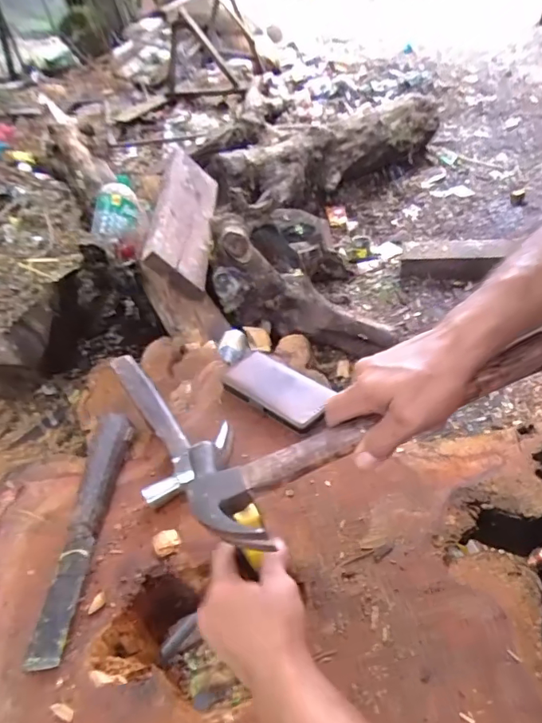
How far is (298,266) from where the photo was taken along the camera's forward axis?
210.2cm

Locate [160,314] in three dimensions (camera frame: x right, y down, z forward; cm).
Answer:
(-43.1, -16.6, 210.9)

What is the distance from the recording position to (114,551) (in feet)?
1.763

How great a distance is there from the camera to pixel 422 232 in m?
2.776

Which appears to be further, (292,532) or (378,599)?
(292,532)

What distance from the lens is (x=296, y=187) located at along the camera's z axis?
108.05 inches

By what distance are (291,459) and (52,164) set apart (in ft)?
7.728

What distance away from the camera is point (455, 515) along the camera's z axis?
1.567ft

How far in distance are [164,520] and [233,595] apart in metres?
0.196

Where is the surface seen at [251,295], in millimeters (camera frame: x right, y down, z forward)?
(-57, -232, 1923)

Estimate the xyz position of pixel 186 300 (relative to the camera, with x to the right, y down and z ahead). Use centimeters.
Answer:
(-29.7, -20.4, 190.8)

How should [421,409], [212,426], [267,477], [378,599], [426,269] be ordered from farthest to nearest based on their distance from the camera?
[426,269]
[212,426]
[378,599]
[267,477]
[421,409]

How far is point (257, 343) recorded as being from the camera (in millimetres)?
1976

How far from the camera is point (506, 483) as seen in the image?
1.612 ft

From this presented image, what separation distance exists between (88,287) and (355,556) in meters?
1.768

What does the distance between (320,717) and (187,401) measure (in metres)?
0.486

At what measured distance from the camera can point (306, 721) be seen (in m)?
0.268

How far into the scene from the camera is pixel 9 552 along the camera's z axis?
0.570 metres

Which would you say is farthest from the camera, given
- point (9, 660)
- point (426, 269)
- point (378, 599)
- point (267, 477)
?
point (426, 269)

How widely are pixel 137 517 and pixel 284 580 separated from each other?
0.237m

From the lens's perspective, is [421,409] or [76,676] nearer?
[421,409]

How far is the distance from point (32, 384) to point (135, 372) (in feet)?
5.457

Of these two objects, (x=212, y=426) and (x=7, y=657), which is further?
(x=212, y=426)
